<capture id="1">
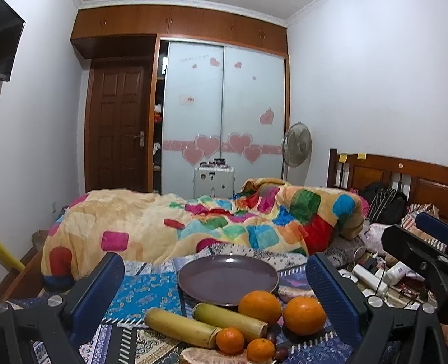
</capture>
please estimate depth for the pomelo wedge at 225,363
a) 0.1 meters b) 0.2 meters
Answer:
b
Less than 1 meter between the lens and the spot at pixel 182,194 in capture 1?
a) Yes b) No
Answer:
b
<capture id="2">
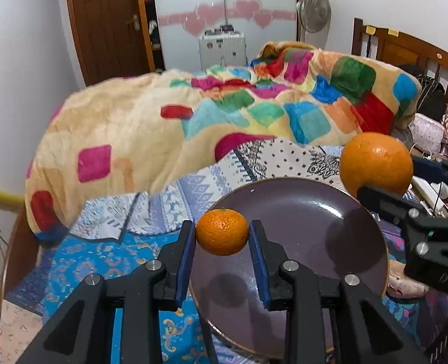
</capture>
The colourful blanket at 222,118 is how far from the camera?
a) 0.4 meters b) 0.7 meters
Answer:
a
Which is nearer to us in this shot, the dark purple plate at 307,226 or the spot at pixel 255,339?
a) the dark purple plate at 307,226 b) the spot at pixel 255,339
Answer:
b
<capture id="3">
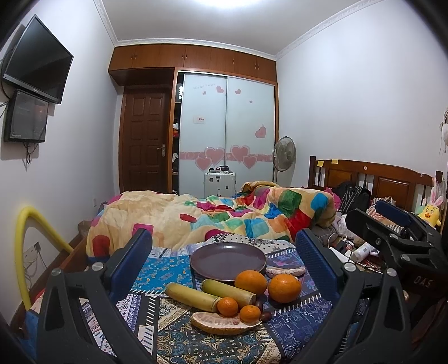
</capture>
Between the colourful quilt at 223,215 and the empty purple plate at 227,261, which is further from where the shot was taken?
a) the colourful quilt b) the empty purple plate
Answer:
a
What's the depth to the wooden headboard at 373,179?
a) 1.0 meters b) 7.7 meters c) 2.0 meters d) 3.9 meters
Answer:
a
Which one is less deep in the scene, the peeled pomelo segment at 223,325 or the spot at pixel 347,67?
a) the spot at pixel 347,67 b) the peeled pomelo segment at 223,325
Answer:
b
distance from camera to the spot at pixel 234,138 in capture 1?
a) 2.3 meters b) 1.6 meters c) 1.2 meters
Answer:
a
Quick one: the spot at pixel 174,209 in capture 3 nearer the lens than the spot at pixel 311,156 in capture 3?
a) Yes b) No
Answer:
a
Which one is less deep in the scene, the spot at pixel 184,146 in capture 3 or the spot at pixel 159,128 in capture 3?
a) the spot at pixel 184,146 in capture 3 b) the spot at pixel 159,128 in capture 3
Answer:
a
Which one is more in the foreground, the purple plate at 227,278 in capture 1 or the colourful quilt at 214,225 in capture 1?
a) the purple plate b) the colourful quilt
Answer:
a
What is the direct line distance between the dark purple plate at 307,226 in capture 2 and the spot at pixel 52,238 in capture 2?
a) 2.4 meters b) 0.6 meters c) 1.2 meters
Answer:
b
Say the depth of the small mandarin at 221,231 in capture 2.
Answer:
0.1 meters.
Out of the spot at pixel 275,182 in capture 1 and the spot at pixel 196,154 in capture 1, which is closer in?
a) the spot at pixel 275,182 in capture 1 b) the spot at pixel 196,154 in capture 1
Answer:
a
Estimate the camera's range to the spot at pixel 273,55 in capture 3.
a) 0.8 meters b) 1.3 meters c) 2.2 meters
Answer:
c
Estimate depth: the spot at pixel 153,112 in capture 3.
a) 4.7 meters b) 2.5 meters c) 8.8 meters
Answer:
b
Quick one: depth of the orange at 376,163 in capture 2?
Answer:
0.1 meters.
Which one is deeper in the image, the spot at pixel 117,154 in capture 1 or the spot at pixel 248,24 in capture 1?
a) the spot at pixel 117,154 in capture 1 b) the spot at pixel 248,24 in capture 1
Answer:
a
